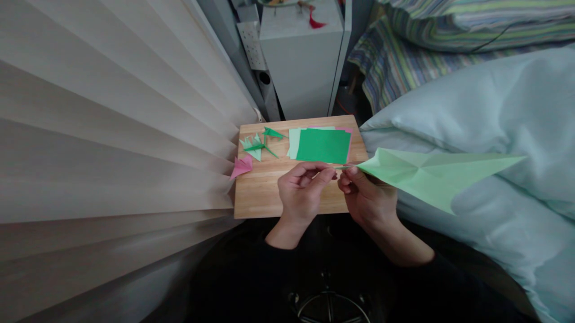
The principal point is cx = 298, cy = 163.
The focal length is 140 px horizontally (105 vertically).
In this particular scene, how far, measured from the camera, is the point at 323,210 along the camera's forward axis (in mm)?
367

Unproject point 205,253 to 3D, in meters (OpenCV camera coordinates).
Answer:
(-0.205, 0.265, 0.315)

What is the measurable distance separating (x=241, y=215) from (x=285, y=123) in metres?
0.40

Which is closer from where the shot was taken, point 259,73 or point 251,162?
point 251,162

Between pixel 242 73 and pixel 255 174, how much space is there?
1.854 ft

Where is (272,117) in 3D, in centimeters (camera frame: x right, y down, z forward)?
(-15.5, -36.4, 85.7)

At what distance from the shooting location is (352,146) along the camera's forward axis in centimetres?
44.1

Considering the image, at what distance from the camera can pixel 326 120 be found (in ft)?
1.59

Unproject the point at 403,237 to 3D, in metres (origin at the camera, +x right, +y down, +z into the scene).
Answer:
(0.131, 0.123, 0.177)

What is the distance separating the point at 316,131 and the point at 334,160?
0.14 meters

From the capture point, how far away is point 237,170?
41.6 cm

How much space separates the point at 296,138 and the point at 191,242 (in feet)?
1.35

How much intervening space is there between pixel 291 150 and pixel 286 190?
273mm

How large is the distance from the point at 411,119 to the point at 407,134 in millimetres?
72

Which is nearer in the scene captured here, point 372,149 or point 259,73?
point 372,149

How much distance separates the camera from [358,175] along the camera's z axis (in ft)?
0.61

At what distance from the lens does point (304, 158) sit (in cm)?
43.4

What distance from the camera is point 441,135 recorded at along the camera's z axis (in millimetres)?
288

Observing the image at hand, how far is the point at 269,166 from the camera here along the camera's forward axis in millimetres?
440

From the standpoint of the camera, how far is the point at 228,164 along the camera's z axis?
17.56 inches
